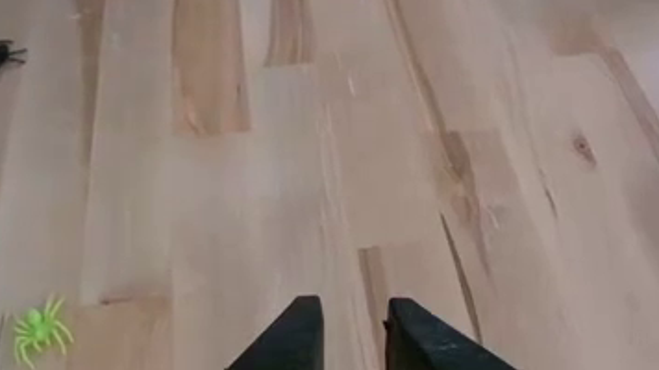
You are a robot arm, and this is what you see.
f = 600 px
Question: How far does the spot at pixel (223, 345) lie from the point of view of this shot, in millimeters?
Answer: That's 256mm.

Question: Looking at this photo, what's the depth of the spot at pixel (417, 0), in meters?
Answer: Depth: 0.393m.

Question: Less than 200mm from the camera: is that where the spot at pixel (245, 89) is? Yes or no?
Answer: No

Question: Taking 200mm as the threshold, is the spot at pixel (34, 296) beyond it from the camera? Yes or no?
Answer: Yes

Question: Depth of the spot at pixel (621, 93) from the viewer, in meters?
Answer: Estimated at 0.345m.

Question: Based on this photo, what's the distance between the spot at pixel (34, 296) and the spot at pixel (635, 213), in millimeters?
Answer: About 289mm.

